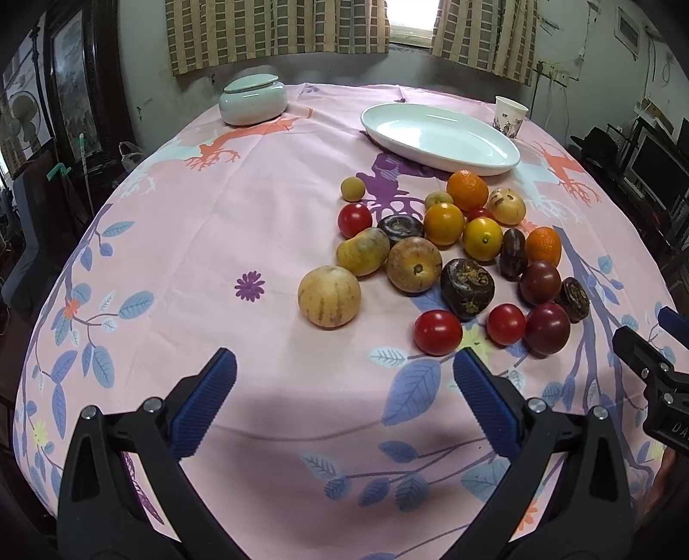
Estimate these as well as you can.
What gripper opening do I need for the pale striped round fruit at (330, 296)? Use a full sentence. A gripper closing on the pale striped round fruit at (330, 296) needs an opening of about 0.041m.
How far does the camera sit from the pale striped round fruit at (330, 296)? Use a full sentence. The distance from the camera to the pale striped round fruit at (330, 296) is 0.161m.
